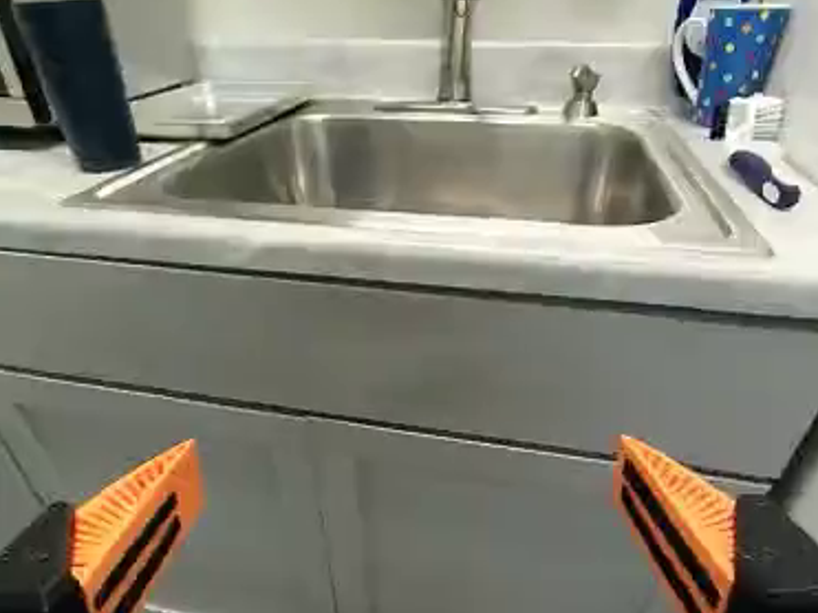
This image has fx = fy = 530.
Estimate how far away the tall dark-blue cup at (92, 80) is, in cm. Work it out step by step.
Actual span ≈ 7.5 cm
Opposite edges: (47, 92), (120, 73)
Span in the image = √((120 - 47)² + (92 - 73)²) = 75 px
Depth = focal length × actual span / span in the image = 530 × 7.5 / 75 = 53.0 cm
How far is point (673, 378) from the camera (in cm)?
43.5
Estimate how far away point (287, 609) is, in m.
0.809
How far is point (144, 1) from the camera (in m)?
0.797
